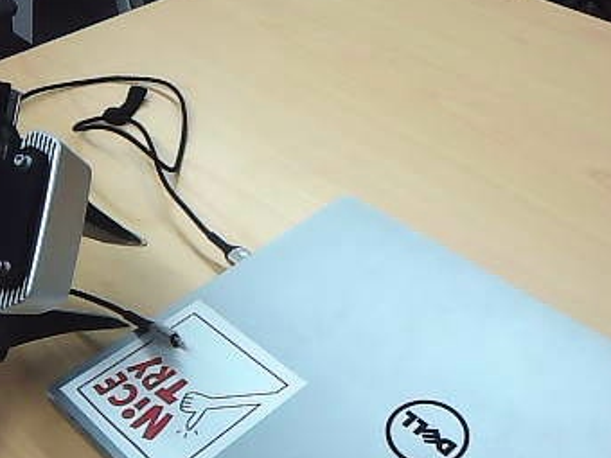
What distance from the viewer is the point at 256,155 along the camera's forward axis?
61.4cm

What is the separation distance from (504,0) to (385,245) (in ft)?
1.36

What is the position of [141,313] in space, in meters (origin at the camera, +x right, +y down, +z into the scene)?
(-0.098, 0.051, 0.487)

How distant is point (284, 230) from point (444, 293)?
12.9 cm

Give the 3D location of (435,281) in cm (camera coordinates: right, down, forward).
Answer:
(7.5, 3.0, 46.9)

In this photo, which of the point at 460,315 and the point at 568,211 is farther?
the point at 568,211

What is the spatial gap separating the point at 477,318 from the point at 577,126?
0.25 m

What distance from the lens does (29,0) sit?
7.178 feet

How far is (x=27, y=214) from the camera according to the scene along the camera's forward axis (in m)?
0.34

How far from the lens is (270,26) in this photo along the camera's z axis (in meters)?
0.78

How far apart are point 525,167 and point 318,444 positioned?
11.61 inches

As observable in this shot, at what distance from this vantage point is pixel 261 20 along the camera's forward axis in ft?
2.59

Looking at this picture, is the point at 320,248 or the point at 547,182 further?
the point at 547,182

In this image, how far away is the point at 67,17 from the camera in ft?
7.91

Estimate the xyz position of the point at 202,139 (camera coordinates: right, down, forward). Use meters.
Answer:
(-0.079, -0.068, 0.632)

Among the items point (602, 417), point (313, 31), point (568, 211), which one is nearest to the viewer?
point (602, 417)

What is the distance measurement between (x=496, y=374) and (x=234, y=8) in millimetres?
520

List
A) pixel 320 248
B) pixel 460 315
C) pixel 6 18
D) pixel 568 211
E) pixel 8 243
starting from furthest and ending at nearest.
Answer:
pixel 6 18 → pixel 568 211 → pixel 320 248 → pixel 460 315 → pixel 8 243

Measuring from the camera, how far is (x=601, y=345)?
426mm

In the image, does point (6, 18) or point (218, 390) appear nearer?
point (218, 390)

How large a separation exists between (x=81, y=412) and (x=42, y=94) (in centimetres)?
36.8

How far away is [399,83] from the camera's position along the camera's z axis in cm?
69.0

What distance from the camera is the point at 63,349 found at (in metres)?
0.47
